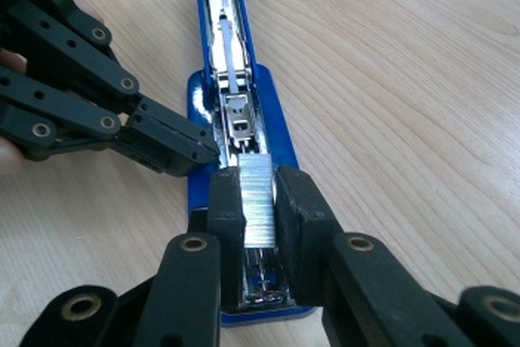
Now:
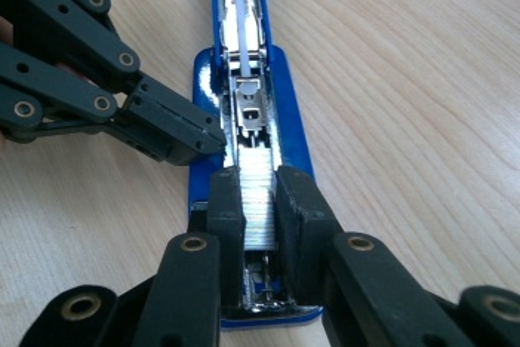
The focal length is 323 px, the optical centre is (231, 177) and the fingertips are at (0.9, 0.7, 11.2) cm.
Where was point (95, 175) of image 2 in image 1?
[101, 191]
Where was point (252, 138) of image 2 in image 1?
[243, 148]
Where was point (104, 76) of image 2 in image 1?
[107, 99]
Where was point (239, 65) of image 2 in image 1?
[227, 84]
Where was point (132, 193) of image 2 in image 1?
[136, 205]
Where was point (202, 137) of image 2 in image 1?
[197, 148]
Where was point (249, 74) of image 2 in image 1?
[237, 91]
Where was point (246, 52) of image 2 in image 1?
[234, 72]
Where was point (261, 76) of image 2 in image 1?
[248, 92]
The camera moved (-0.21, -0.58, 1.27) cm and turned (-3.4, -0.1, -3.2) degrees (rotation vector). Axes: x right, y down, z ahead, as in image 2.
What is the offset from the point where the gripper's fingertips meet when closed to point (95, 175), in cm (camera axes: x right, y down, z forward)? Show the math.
Match in image 1: (101, 191)
Lens distortion: small, but there's too little parallax to triangulate reliably
Depth ≈ 15.4 cm
Right of the camera = (x - centre x) × depth / focal length = (95 - 231) × 15.4 / 323 = -6.5 cm
Down from the camera = (y - centre y) × depth / focal length = (175 - 177) × 15.4 / 323 = -0.1 cm
Offset = (right, down, depth) - fingertips = (-6.5, -0.1, 15.4) - (0.9, 0.7, 11.2) = (-7.4, -0.8, 4.2) cm
If I closed now, would that point be between the fingertips? no
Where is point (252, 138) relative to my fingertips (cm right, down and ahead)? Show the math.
Match in image 1: (243, 148)
Lens distortion: small
Corrected for the turn = (243, 148) rotated by (3.4, 0.1, 3.2) degrees = (246, 129)
Disparity in y = 129 - 138 = -9 px, too small to triangulate
Depth ≈ 11.7 cm
Right of the camera = (x - centre x) × depth / focal length = (252 - 231) × 11.7 / 323 = 0.8 cm
Down from the camera = (y - centre y) × depth / focal length = (138 - 177) × 11.7 / 323 = -1.4 cm
Offset = (right, down, depth) - fingertips = (0.8, -1.4, 11.7) - (0.9, 0.7, 11.2) = (-0.1, -2.1, 0.5) cm
If I closed now, would that point be between the fingertips? no
